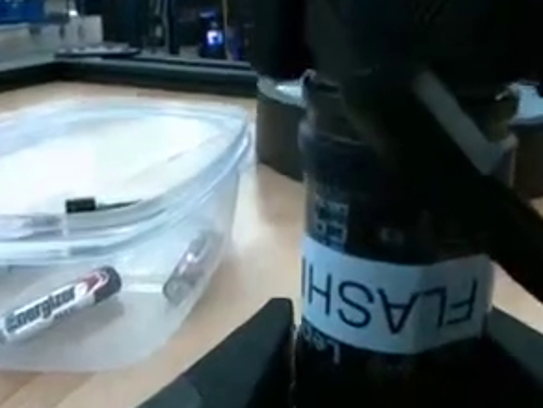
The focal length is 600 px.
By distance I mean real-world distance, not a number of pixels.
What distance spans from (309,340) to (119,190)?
0.230 meters

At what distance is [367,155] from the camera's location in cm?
6.9

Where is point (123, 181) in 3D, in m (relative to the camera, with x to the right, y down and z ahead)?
(-0.074, -0.011, 0.313)

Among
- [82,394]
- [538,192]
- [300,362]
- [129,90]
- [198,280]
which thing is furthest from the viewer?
[129,90]

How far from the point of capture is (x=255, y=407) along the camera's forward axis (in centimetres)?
7.0

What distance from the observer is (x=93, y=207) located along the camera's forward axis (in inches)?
10.18

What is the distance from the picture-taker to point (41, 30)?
401.0 cm

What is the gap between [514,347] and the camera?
0.263 feet

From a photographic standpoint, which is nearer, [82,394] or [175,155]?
[82,394]

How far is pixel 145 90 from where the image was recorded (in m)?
0.552

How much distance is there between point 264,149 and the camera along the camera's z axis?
33.1 cm

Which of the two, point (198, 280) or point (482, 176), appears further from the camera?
point (198, 280)

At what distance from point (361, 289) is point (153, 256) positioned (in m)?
0.159

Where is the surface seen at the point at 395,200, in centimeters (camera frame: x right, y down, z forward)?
(1.4, 0.0, 6.9)

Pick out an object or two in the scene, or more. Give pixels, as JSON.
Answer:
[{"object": "clear plastic battery tub", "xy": [47, 231]}]

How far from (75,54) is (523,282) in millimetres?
592

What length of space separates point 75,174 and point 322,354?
269 millimetres

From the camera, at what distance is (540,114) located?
29.5 cm
